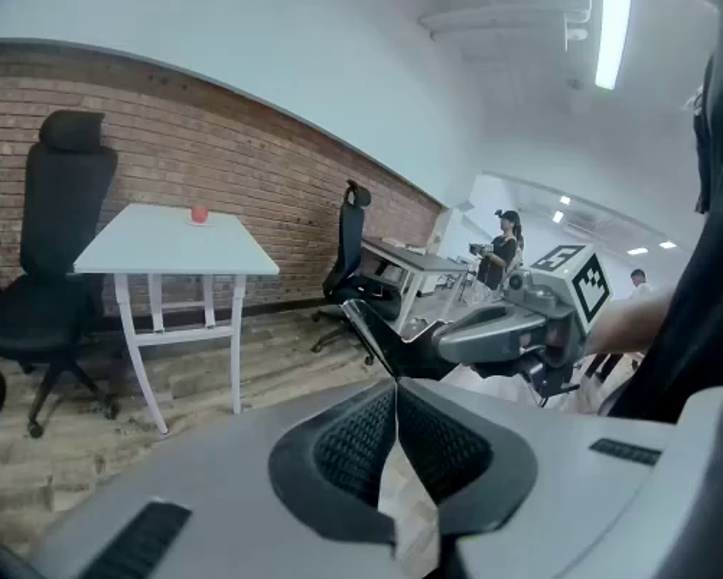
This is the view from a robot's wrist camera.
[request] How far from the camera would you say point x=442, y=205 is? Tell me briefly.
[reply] About 8.8 feet.
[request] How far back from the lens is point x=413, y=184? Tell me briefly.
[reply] About 6.7 feet.
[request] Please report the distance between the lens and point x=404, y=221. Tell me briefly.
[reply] Estimated at 8.1 feet.
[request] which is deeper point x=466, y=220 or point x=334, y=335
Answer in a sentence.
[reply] I think point x=466, y=220.
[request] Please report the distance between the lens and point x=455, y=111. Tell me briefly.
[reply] Around 6.1 feet.
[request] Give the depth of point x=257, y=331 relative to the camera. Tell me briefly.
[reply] 5.1 feet, roughly.
